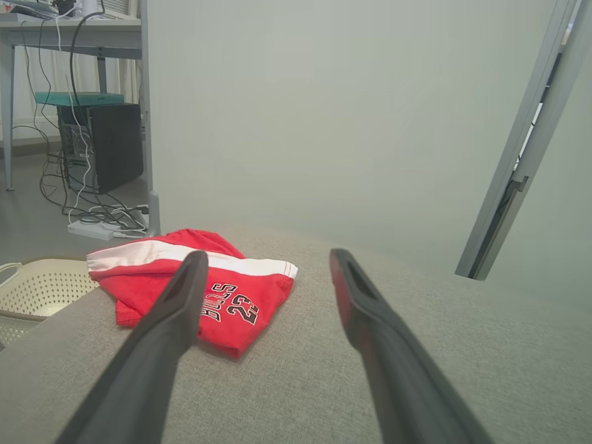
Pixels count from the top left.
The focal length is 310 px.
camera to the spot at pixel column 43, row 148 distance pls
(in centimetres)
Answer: 198.8 centimetres
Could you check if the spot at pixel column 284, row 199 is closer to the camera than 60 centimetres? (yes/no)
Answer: No
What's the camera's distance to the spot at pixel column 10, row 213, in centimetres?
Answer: 130.6 centimetres
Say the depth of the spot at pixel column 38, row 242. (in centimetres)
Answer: 112.9 centimetres
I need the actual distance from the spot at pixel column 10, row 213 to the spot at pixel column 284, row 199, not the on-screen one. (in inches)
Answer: 54.0 inches
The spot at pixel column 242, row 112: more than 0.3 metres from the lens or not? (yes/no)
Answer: Yes
